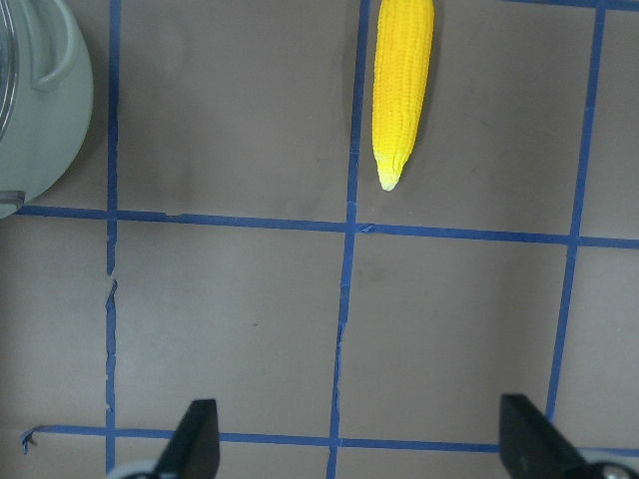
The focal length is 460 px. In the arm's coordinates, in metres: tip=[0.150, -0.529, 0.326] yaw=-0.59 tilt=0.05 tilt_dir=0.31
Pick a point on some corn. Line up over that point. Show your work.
Corn: at (406, 20)
Where the gripper would land: (326, 276)
Gap right in the image ≈ 0.075 m
Gap up in the image ≈ 0.237 m
Image right, in the arm's axes = (cos(yaw), sin(yaw)) = (cos(-0.59), sin(-0.59)) = (0.831, -0.556)
Image up, in the arm's axes = (-sin(yaw), cos(yaw)) = (0.556, 0.831)
Move = gap right · image right + gap up · image up = 0.075 · (0.831, -0.556) + 0.237 · (0.556, 0.831) = (0.194, 0.155) m
Target = tip + move = (0.150, -0.529) + (0.194, 0.155) = (0.344, -0.374) m
Length of the move = √(0.194² + 0.155²) = 0.248 m
Lined up to begin with (within 0.02 m)? 0.248 ≥ 0.02, so no
